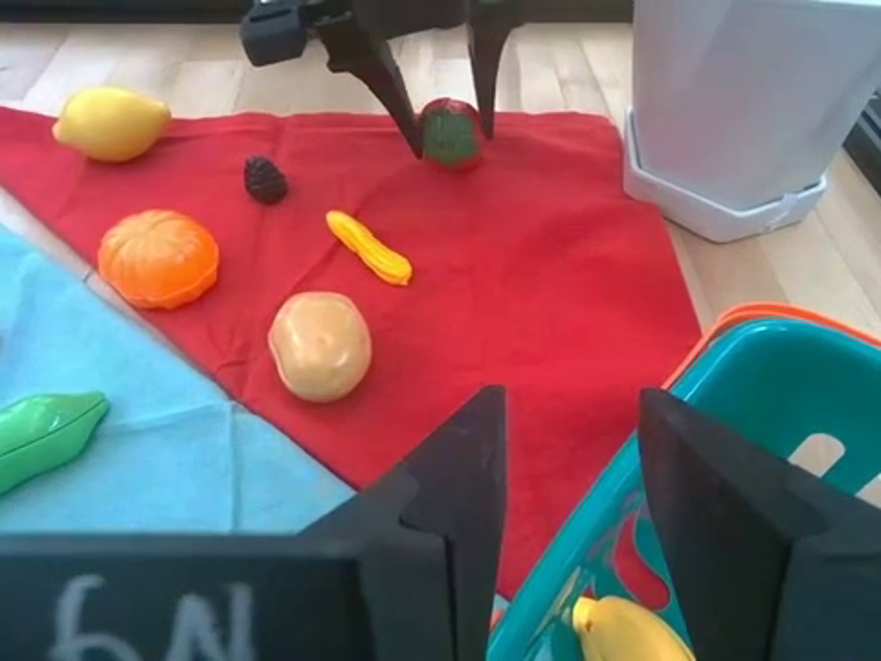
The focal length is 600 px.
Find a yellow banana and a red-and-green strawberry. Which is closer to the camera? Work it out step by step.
Yellow banana: at (626, 634), depth ≈ 19.7 cm
Red-and-green strawberry: at (450, 122), depth ≈ 35.6 cm
Compare the depths: 19.7 < 35.6
Closer: yellow banana
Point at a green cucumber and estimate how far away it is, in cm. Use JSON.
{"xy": [10, 447], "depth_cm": 23.0}
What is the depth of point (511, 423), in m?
0.269
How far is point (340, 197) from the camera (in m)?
0.353
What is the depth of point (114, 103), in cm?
34.4
